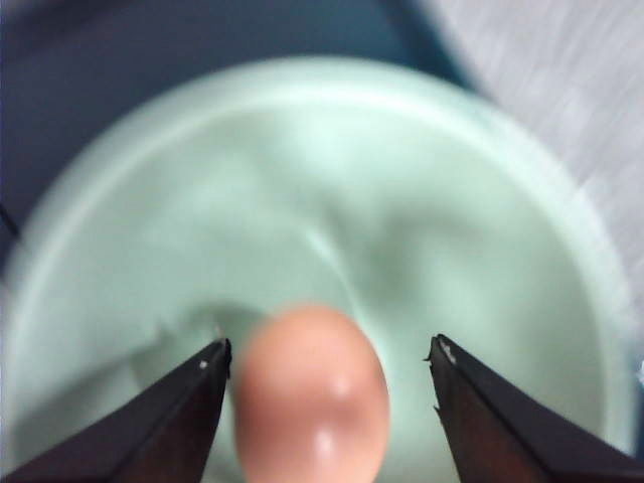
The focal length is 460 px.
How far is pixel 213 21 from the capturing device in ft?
0.516

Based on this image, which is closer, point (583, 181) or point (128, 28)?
point (128, 28)

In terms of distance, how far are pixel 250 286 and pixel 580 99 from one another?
0.146 metres

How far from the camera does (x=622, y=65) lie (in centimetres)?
18.4

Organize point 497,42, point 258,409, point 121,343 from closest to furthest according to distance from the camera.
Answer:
point 258,409 → point 121,343 → point 497,42

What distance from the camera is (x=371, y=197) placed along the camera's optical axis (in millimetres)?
154

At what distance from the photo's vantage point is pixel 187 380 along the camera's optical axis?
9.9 centimetres

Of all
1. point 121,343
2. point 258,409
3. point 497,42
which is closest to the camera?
point 258,409

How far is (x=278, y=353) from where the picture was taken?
11.0cm

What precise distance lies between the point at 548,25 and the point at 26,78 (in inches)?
7.42

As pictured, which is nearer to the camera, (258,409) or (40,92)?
(258,409)

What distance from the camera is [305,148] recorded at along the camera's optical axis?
15.2 cm

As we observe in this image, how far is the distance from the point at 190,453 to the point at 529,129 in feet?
0.517

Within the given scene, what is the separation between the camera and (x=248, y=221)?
152 millimetres

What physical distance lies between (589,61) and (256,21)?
0.426 ft

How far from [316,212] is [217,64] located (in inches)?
2.39

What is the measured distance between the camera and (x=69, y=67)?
0.150 metres

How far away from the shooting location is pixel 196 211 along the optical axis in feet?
0.493

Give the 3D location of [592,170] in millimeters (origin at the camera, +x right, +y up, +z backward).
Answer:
(100, 27, -179)

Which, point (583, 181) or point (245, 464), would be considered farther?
point (583, 181)

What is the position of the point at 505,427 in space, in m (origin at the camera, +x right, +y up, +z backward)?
(0.031, -0.034, -0.083)

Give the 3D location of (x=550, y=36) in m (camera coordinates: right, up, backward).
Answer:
(0.084, 0.080, -0.180)

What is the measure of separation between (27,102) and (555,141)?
186 millimetres
